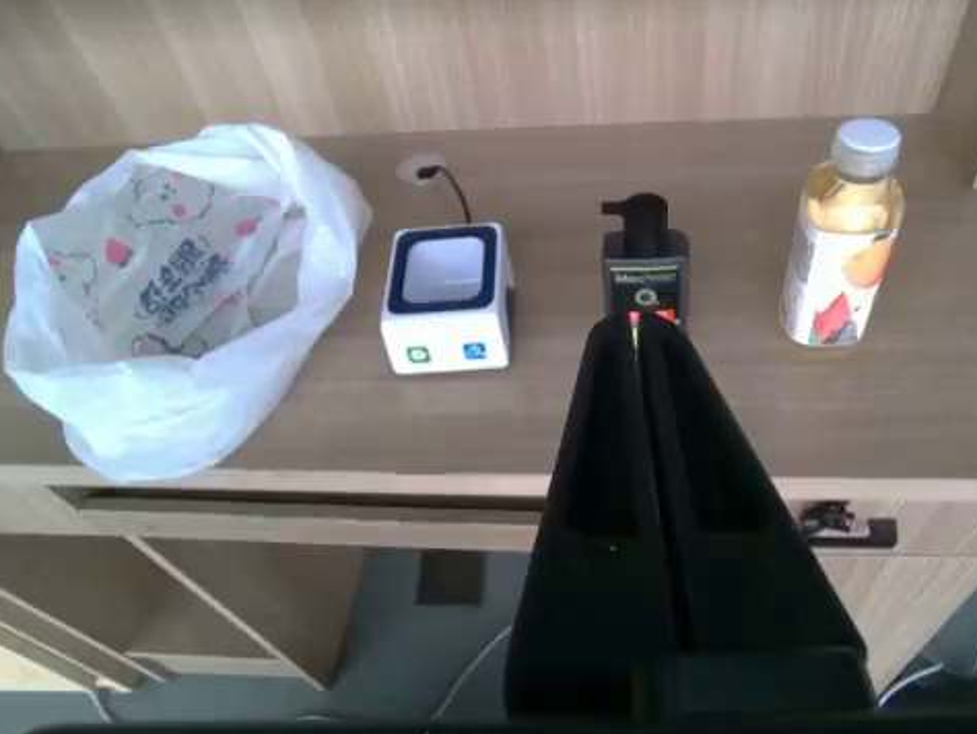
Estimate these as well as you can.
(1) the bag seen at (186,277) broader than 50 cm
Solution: No.
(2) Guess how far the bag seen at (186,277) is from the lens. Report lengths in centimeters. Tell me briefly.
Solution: Close to 62.9 cm.
